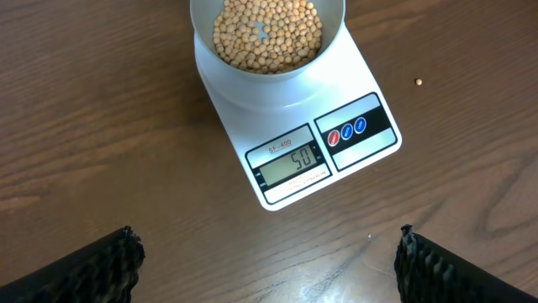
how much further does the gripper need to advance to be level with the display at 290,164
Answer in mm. 156 millimetres
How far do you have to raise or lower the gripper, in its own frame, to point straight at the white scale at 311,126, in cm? 2.1 centimetres down
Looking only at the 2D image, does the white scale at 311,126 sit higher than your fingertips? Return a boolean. True
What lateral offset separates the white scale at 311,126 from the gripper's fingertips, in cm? 3.8 centimetres to the right
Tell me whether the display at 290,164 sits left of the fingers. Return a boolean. False
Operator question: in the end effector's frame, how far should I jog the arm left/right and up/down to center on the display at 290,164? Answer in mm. 18 millimetres to the right and 52 millimetres down
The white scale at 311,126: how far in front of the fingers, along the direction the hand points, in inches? 6.8 inches
